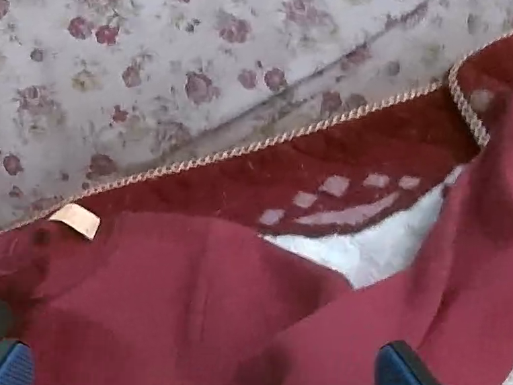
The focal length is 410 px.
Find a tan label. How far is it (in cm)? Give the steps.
Position in the image: (78, 218)
Edges: (58, 209), (97, 229)
Apparent size = sqrt((97 - 58)^2 + (229 - 209)^2) = 44 px
Real size ≈ 3.7 cm
Distance = focal length * real size / apparent size = 410 * 3.7 / 44 = 34.5 cm
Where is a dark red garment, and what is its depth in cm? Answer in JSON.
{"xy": [205, 364], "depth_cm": 20.4}
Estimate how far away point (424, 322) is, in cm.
16.1
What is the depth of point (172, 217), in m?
0.310
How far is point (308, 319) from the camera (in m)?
0.170
